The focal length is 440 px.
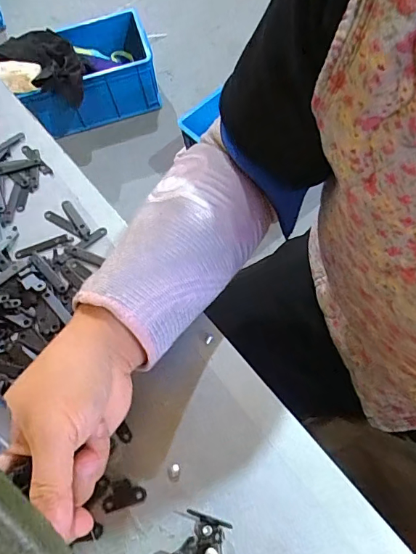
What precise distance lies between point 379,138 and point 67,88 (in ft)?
4.579

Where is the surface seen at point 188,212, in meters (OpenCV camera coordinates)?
(-0.014, -0.048, 0.319)

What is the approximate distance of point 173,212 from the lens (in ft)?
1.038

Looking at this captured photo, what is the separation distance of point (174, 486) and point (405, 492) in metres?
0.374

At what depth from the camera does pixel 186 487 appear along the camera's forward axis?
0.986 ft

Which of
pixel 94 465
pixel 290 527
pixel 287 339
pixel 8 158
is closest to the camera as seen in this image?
pixel 94 465

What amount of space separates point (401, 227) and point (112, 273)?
179 millimetres

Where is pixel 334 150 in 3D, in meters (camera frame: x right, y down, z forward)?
(0.073, -0.073, 0.251)

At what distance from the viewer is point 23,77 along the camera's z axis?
4.514 feet

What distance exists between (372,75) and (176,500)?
0.922 ft

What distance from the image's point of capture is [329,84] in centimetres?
23.0

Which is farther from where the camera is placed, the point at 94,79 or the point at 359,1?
the point at 94,79

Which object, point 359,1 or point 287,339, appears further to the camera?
point 287,339

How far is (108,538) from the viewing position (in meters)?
0.290

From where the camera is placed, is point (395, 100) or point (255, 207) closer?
point (395, 100)

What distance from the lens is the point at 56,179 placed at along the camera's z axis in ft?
1.416

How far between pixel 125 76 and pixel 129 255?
1332 millimetres

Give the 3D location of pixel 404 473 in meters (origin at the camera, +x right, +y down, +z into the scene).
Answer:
(0.241, 0.241, 0.552)

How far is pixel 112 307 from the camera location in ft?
0.884

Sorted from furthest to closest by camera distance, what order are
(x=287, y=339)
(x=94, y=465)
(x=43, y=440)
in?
(x=287, y=339), (x=94, y=465), (x=43, y=440)

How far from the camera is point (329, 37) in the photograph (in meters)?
0.220

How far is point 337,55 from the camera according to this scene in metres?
0.220

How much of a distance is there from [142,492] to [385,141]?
0.871 ft
